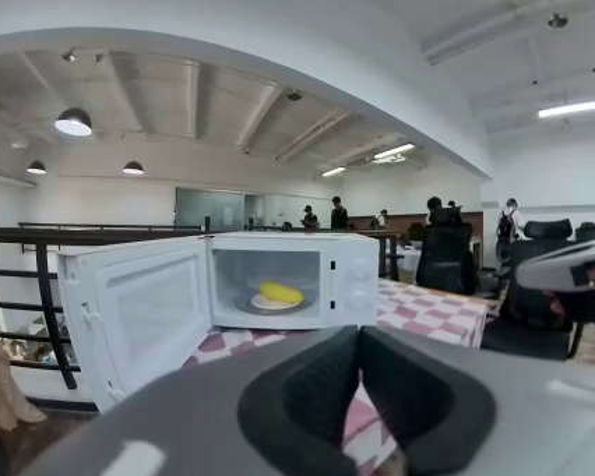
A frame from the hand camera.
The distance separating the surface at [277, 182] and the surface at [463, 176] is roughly 4.76 m.
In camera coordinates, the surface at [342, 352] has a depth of 0.09 m.
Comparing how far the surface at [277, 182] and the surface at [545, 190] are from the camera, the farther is the surface at [277, 182].
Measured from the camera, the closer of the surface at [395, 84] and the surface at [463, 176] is the surface at [395, 84].
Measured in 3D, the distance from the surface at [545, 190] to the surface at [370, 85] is 4.10 m.
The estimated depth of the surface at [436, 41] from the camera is 1.72 m.
